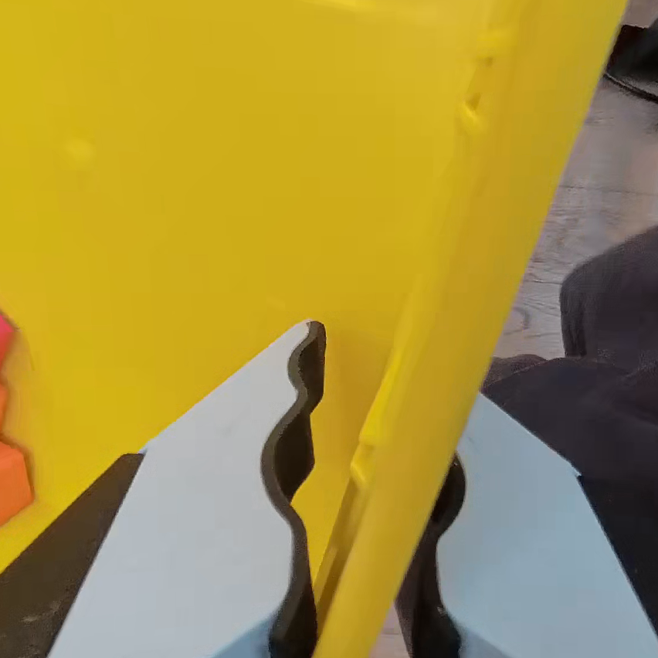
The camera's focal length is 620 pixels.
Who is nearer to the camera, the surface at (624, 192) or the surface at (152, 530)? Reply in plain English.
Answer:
The surface at (152, 530), it seems.
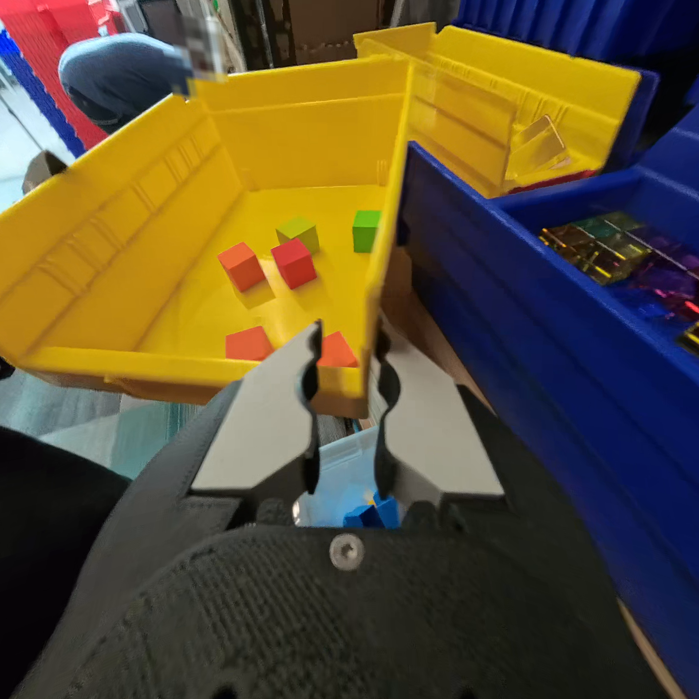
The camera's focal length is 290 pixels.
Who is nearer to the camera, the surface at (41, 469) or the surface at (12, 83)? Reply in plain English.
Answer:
The surface at (41, 469), it seems.
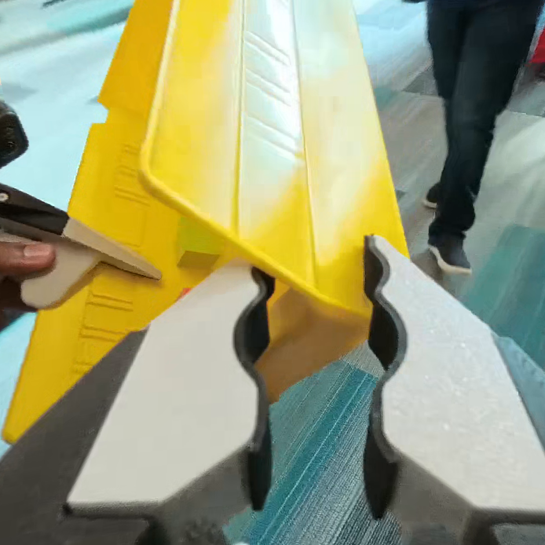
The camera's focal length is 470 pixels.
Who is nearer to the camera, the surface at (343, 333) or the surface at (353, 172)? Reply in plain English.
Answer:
The surface at (343, 333), it seems.
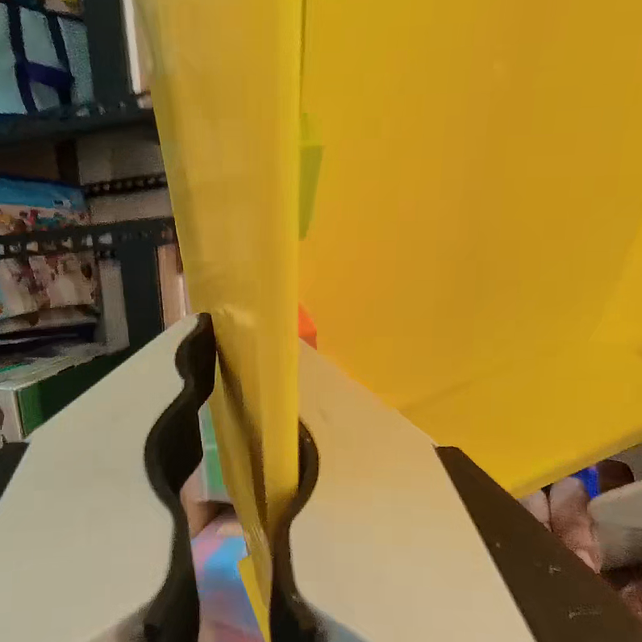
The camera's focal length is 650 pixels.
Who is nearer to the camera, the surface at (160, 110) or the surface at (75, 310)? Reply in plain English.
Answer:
The surface at (160, 110), it seems.
